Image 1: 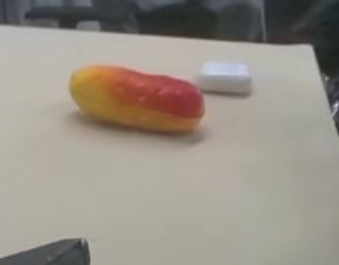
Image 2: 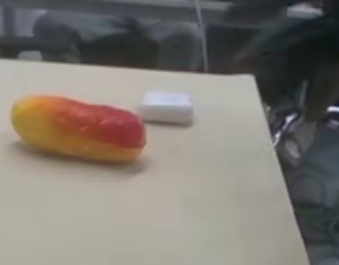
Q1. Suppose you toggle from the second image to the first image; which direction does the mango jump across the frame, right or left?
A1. Right.

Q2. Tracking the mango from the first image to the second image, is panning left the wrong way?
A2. No.

